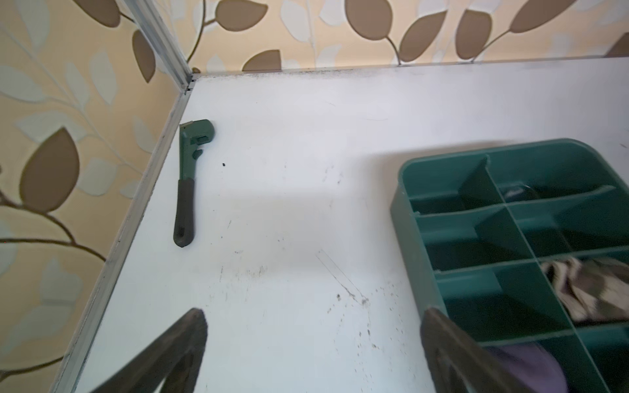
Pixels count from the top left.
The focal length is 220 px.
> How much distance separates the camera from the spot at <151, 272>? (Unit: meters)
Maybe 0.309 m.
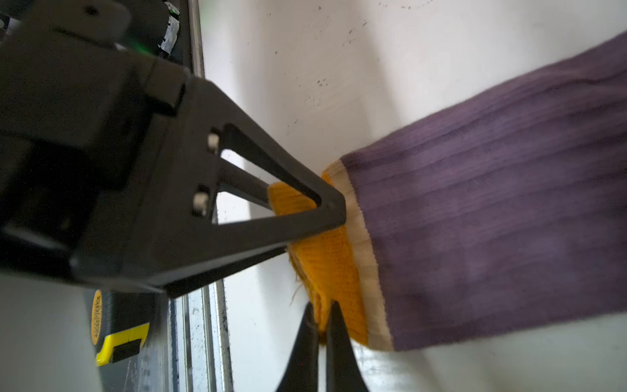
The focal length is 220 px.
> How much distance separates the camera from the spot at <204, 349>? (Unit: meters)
Maybe 0.171 m.
